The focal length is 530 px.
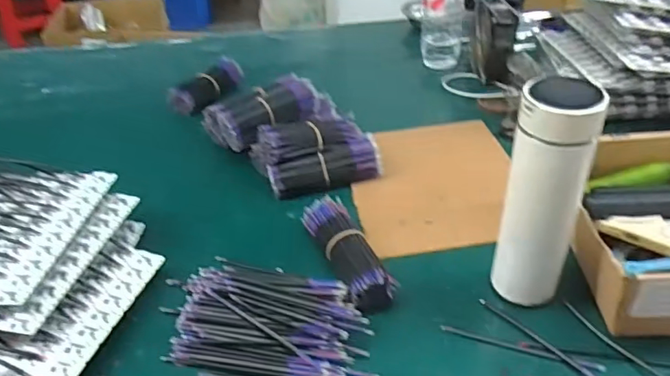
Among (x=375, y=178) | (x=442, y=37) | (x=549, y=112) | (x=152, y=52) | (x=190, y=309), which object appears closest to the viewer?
(x=549, y=112)

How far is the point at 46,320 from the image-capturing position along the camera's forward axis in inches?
18.99

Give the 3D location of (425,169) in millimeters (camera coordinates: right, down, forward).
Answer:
(121, -24, 716)

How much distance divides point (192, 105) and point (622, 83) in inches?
25.47

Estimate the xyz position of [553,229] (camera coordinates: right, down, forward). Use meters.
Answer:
(0.195, 0.037, 0.475)

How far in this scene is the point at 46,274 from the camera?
49.9cm

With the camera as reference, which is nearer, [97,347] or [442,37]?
[97,347]

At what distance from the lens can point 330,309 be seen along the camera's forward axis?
0.513m

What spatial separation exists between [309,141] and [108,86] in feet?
1.598

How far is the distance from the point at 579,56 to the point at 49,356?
78.3 centimetres

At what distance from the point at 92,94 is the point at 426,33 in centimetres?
60.3

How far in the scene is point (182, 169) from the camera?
78.7 centimetres

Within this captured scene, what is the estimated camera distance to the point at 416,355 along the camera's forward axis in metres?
0.499

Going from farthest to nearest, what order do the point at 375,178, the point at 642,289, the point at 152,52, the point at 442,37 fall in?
the point at 152,52, the point at 442,37, the point at 375,178, the point at 642,289

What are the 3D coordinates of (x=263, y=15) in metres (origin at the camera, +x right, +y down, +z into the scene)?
(-0.299, -0.727, 2.247)

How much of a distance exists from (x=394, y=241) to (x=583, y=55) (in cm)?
44.3

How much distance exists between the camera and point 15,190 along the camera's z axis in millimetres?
596

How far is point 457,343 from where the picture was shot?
50.6 cm

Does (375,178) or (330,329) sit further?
(375,178)

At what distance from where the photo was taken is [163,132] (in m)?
0.858

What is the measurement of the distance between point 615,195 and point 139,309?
512 millimetres

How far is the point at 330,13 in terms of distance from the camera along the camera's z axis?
2271 mm

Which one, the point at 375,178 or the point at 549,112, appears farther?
the point at 375,178
